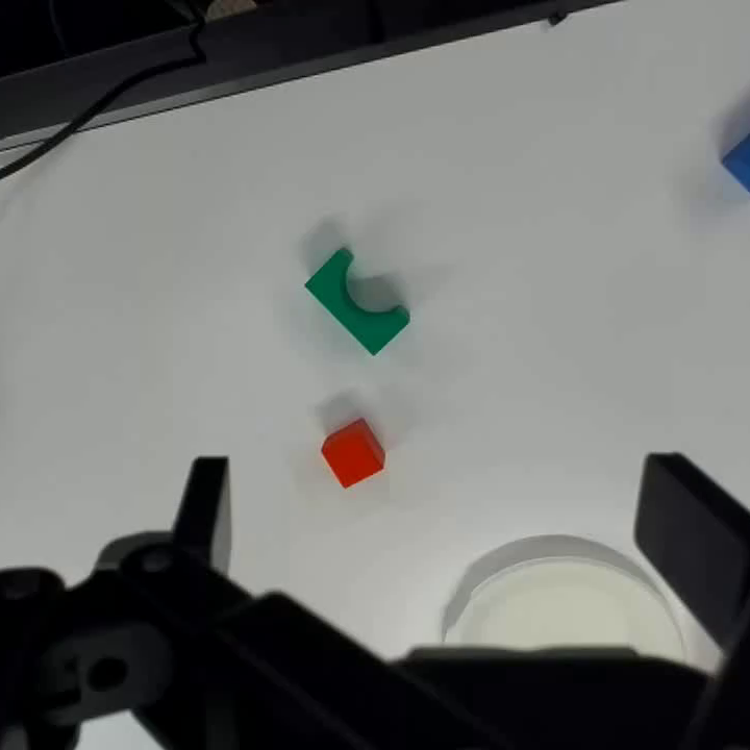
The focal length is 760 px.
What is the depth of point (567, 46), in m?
0.417
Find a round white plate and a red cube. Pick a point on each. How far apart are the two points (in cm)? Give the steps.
Round white plate: at (567, 610), depth ~ 49.9 cm
Red cube: at (355, 453), depth ~ 47.4 cm
Gap across the image ~ 17.5 cm
Depth gap = 49.9 - 47.4 = 2.5 cm
Straight-line distance = sqrt(gap across the image**2 + depth gap**2) = sqrt(17.5**2 + 2.5**2) = 17.7 cm
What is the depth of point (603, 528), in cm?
48.3
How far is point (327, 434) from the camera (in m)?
0.500
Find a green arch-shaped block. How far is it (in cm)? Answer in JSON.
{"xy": [355, 311], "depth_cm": 45.6}
